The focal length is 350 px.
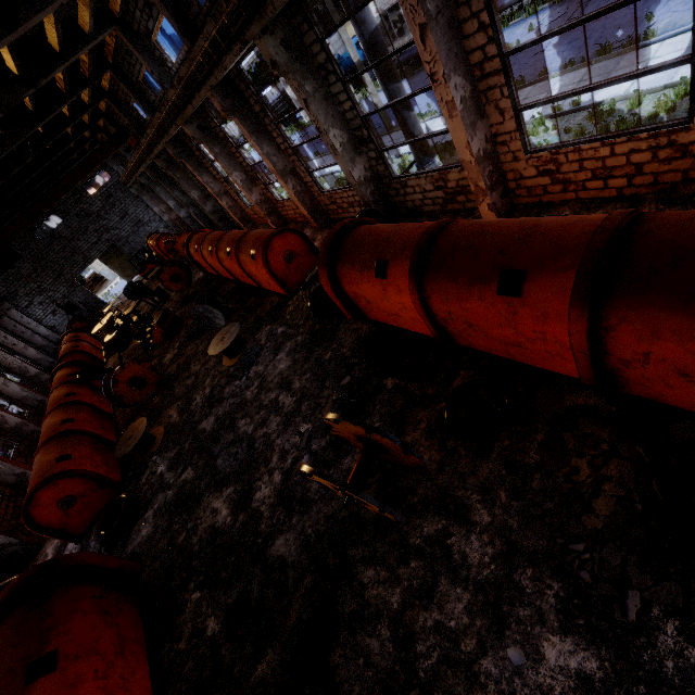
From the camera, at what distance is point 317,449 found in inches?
316

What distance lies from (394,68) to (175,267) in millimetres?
18146

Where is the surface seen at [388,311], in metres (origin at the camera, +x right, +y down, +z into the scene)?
(0.99, -0.88, 8.45)

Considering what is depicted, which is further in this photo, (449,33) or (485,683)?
(449,33)

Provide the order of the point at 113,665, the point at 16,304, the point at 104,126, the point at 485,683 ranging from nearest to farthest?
the point at 485,683 → the point at 113,665 → the point at 104,126 → the point at 16,304

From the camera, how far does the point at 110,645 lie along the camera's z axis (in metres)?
6.71

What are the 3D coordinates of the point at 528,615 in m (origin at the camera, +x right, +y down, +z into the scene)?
(2.26, 3.35, 4.35)

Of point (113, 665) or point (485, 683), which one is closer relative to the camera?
point (485, 683)

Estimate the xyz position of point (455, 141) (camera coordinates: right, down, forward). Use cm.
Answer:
(248, -472, 797)

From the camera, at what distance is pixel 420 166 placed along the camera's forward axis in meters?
11.2

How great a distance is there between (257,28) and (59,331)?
3994cm

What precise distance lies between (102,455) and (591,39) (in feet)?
80.6

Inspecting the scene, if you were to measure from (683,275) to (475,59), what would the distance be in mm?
6202

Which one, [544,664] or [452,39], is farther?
[452,39]

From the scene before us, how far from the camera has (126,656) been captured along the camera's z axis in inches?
265

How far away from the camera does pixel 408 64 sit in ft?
87.2

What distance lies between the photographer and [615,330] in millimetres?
4367

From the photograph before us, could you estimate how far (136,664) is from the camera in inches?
266

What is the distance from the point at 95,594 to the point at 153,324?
13177 millimetres

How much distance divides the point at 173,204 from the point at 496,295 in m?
34.1

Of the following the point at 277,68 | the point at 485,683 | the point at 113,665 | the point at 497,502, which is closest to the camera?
the point at 485,683

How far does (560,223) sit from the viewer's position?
16.6 ft

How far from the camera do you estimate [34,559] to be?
12359 mm
